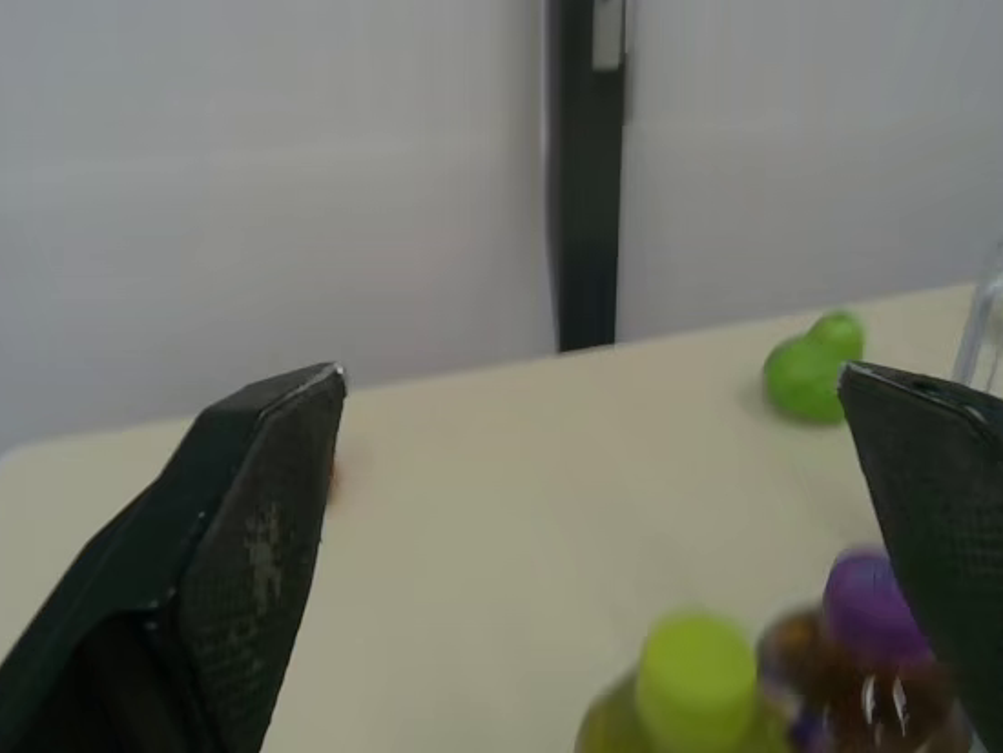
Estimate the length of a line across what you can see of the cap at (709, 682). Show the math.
Actual size ≈ 2.8 cm
Opposite edges: (637, 682), (755, 682)
Size in pixels = 755 − 637 = 118 px
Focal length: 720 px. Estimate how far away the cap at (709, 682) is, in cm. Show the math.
Depth = focal length × actual size / size in pixels = 720 × 2.8 / 118 = 17.1 cm
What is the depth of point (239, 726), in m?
0.07
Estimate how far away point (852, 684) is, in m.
0.20
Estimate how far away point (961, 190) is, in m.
0.88
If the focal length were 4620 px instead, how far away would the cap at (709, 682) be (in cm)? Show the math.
Depth = focal length × actual size / size in pixels = 4620 × 2.8 / 118 = 109.6 cm
